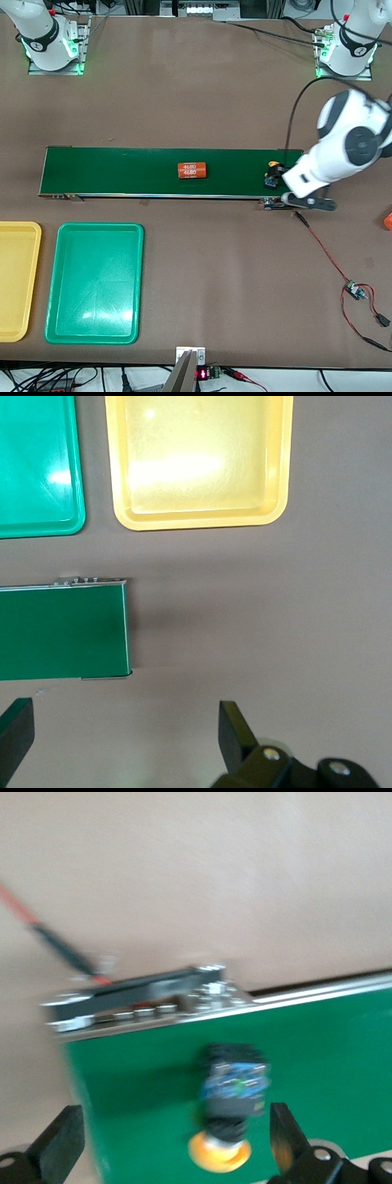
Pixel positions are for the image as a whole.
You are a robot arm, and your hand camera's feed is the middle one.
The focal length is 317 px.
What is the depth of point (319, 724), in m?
0.610
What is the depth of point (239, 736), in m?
0.116
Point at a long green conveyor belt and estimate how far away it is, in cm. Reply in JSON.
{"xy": [1, 636], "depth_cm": 49.0}
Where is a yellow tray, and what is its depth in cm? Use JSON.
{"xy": [201, 470], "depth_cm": 49.3}
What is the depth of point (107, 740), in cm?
62.2
